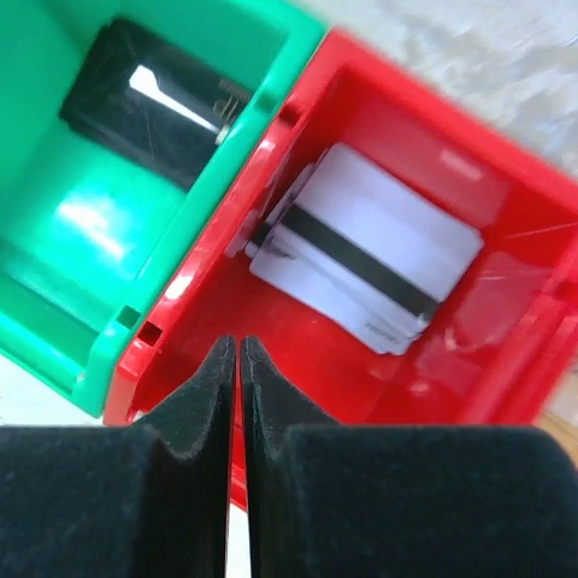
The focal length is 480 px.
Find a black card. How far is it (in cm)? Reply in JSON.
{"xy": [143, 99], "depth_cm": 22.9}
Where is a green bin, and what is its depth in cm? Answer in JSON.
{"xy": [12, 223], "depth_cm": 24.0}
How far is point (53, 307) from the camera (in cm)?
24.0
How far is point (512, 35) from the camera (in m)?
0.235
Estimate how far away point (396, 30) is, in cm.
23.7
